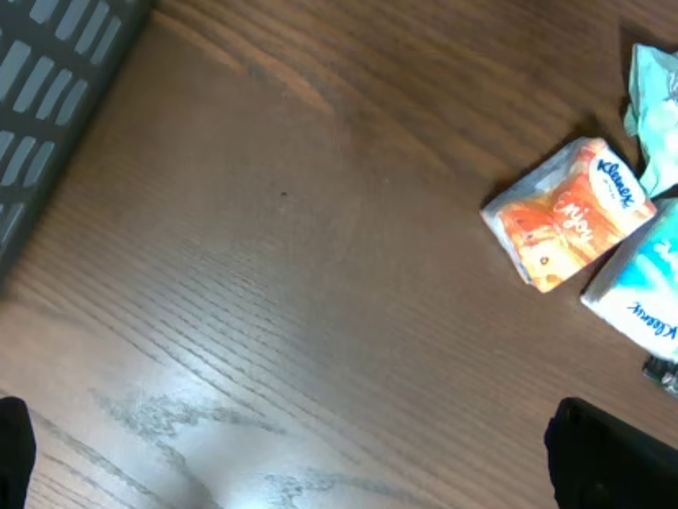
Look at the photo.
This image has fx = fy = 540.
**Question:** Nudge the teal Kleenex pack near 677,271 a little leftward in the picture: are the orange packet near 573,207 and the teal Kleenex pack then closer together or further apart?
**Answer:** closer together

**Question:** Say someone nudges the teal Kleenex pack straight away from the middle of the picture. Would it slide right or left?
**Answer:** right

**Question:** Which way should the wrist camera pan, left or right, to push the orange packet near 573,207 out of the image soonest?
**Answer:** left

